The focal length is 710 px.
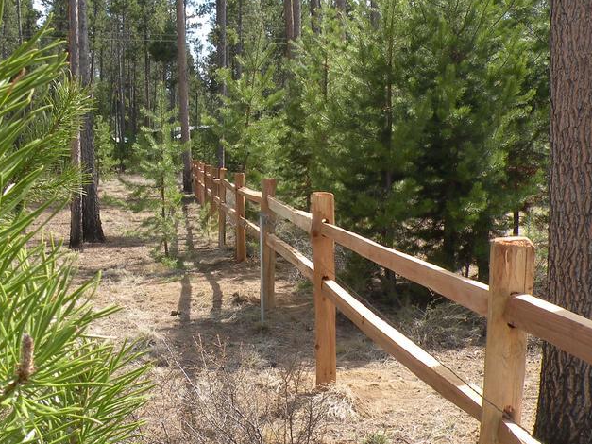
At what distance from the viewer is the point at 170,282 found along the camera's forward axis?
986 cm

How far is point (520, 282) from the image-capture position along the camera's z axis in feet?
7.83

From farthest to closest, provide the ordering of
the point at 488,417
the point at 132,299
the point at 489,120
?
the point at 132,299, the point at 489,120, the point at 488,417

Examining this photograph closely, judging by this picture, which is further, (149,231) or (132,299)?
(149,231)

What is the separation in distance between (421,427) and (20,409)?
4268mm

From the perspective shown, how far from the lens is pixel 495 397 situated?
7.88 ft

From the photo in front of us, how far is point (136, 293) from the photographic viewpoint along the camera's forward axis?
29.9ft

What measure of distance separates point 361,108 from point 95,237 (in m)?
7.53

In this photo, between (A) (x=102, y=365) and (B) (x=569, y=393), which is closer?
(A) (x=102, y=365)

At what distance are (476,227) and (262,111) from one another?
29.9 ft

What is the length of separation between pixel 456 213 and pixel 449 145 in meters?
0.73

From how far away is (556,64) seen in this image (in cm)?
387

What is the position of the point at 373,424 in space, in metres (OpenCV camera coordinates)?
(0.51, 1.33, 4.59)

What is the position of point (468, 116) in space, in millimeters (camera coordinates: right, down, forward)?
(1775, -1073, 7352)

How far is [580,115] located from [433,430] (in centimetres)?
209

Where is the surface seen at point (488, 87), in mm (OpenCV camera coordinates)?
(2001, -1389, 7456)

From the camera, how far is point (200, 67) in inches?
1826

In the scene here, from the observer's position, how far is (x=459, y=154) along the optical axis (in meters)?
7.31

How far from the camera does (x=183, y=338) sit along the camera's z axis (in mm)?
6889

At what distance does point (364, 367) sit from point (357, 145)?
2532mm

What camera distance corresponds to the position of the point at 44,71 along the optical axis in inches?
22.6

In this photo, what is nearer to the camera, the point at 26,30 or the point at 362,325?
the point at 362,325

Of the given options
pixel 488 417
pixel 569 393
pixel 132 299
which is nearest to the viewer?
pixel 488 417
